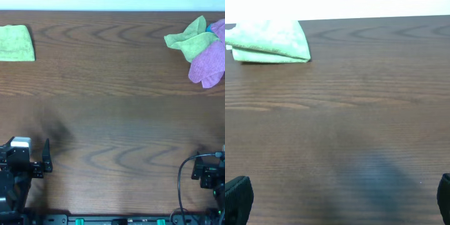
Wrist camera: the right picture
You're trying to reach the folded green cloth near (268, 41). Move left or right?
Left

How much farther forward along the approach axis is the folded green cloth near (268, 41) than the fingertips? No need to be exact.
33 centimeters

